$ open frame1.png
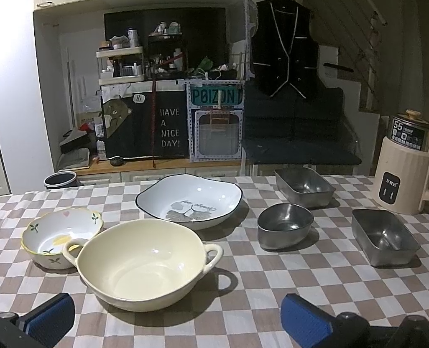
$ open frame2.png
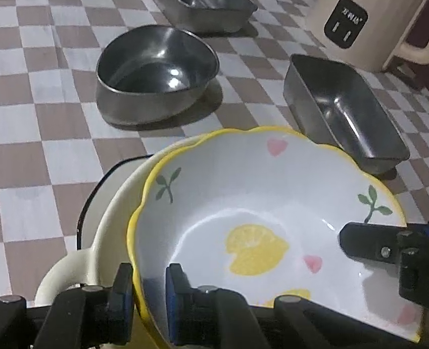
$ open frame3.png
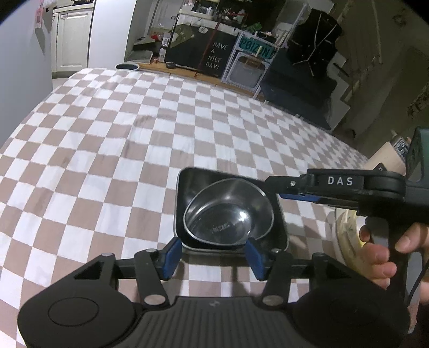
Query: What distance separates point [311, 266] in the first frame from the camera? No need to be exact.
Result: 0.5m
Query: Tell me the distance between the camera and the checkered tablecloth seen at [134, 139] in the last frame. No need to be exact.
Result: 0.3m
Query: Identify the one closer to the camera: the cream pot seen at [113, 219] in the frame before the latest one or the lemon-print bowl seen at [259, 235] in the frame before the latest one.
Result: the cream pot
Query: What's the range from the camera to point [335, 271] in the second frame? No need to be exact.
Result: 0.2m
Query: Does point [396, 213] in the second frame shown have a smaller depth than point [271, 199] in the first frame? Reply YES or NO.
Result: YES
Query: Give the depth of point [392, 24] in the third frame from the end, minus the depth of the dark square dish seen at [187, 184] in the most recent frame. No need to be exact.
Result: 2.0m
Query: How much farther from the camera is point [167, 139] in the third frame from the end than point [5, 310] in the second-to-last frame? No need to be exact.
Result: 2.2m
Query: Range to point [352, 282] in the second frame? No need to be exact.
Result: 0.2m
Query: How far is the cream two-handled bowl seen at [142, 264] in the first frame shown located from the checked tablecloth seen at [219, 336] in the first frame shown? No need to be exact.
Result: 0.2m
